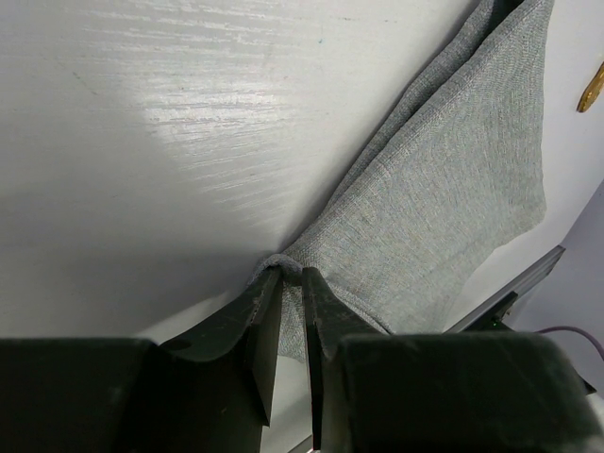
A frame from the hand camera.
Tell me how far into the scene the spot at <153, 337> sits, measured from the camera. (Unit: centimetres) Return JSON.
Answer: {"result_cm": 12.9}
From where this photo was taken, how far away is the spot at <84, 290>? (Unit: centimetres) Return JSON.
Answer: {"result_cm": 10.2}
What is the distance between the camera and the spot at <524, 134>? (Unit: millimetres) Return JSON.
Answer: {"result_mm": 227}
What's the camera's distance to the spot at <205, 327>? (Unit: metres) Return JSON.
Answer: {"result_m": 0.085}
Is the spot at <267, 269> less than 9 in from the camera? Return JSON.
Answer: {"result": true}
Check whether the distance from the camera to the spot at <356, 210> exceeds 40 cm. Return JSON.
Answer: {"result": false}
